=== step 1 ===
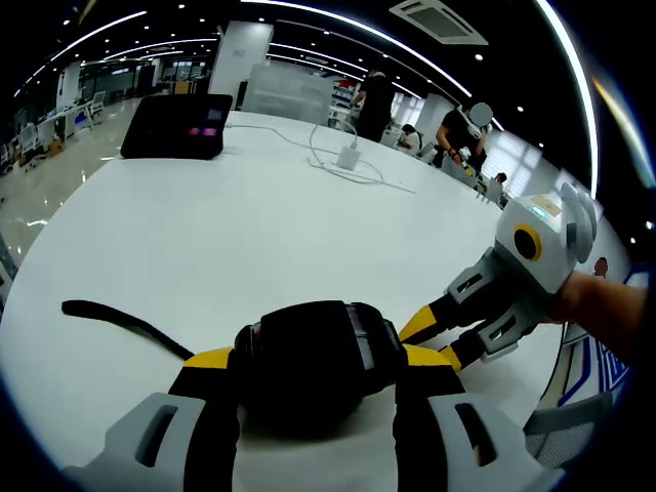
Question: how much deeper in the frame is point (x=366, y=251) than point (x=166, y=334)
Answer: Roughly 150 millimeters.

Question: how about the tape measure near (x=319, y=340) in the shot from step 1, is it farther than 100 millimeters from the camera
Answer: No.

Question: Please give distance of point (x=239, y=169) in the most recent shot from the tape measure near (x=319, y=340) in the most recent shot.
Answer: Roughly 348 millimeters.

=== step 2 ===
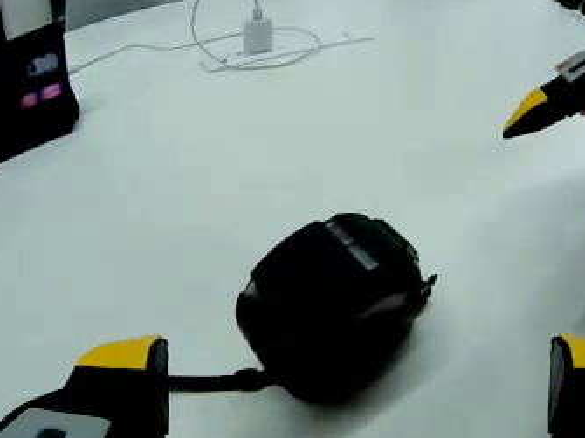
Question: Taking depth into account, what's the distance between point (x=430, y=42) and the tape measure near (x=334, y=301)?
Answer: Roughly 600 millimeters.

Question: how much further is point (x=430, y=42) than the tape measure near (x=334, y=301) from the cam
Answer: Roughly 438 millimeters.

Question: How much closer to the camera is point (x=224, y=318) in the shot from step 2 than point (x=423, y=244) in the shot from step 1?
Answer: 120 millimeters.

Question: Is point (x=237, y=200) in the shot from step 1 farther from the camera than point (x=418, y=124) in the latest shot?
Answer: No.

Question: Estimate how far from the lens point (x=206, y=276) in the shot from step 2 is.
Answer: Roughly 241 millimeters.

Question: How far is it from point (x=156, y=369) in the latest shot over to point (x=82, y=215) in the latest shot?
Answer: Roughly 245 millimeters.

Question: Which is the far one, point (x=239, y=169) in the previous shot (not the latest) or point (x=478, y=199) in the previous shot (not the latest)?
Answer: Point (x=478, y=199) in the previous shot (not the latest).

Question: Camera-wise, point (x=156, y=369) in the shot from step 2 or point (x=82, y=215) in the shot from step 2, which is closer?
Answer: Point (x=156, y=369) in the shot from step 2.

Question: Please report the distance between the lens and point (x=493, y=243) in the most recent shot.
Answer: Roughly 242 millimeters.

